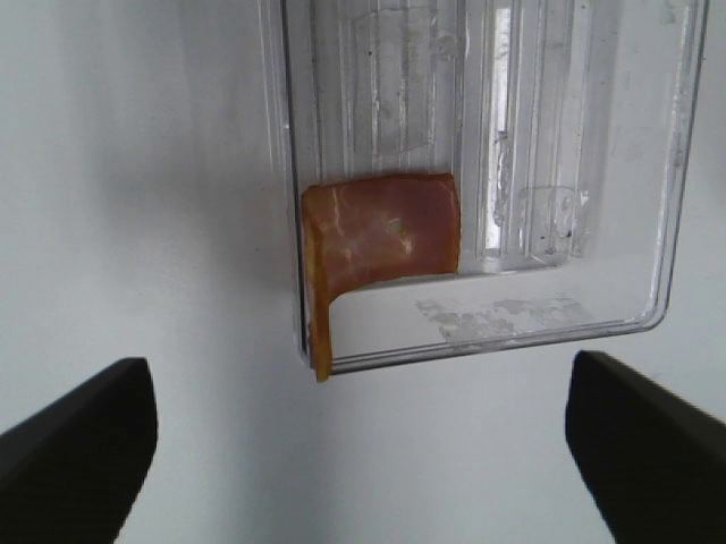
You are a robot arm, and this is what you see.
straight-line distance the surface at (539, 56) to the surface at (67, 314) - 7.8 inches
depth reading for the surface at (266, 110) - 7.8 inches
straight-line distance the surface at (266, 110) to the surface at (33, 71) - 2.9 inches
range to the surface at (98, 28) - 7.1 inches
